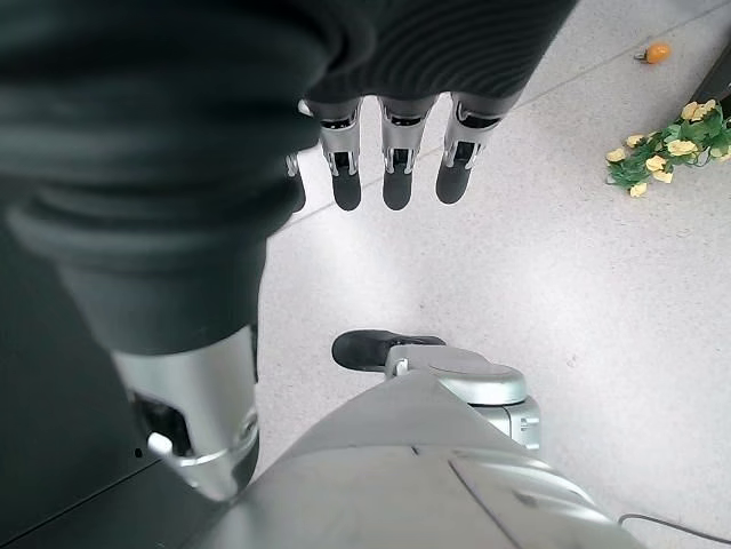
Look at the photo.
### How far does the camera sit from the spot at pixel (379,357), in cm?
52.7 centimetres

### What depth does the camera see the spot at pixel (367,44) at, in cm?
6.6 centimetres

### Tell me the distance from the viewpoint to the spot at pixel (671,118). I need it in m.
0.554 metres

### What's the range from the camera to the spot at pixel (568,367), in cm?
54.6 centimetres

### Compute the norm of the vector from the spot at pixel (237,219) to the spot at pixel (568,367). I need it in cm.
61.4 centimetres

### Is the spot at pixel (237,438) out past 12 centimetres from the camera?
No

